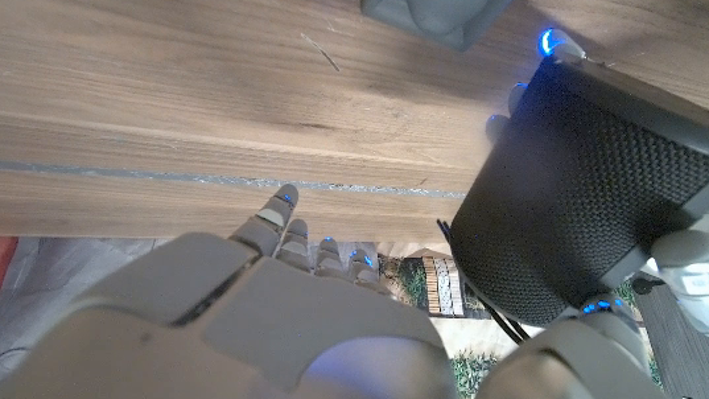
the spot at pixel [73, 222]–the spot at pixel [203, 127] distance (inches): 13.1
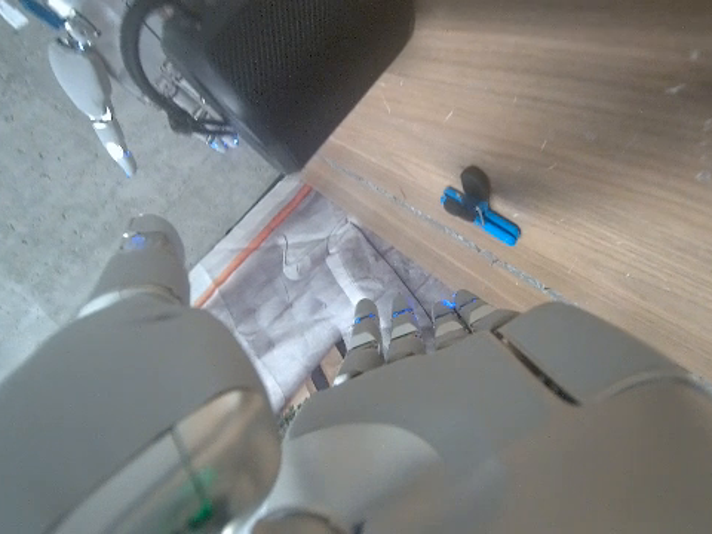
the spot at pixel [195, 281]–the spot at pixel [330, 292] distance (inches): 20.1
